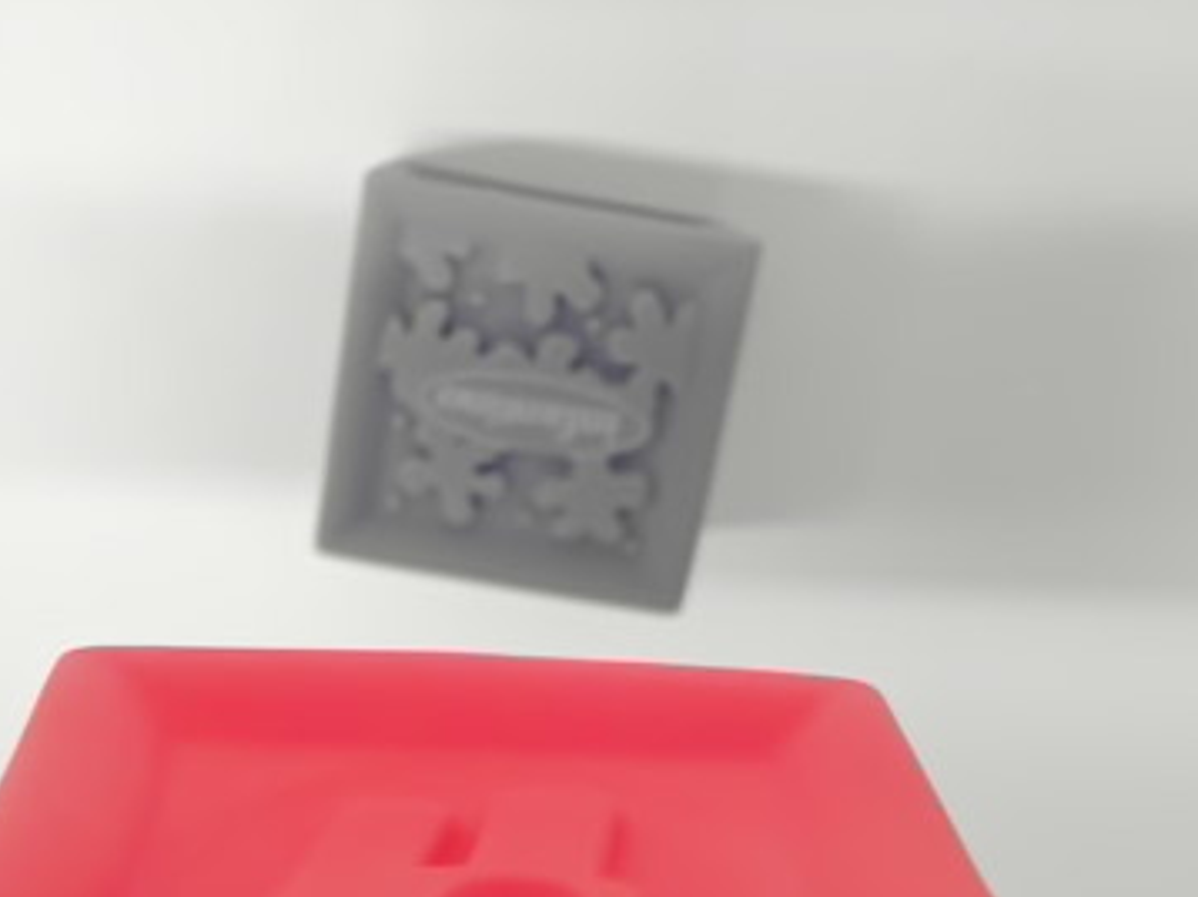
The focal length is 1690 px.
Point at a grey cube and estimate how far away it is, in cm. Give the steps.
Location: (543, 343)
Edges: (490, 578), (567, 194)
Span in pixels = √((567 − 490)² + (578 − 194)²) = 392 px
Actual span ≈ 5.5 cm
Distance = focal length × actual span / span in pixels = 1690 × 5.5 / 392 = 23.7 cm
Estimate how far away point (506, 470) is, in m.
0.24
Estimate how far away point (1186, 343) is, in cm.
28.2
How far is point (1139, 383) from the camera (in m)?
0.28
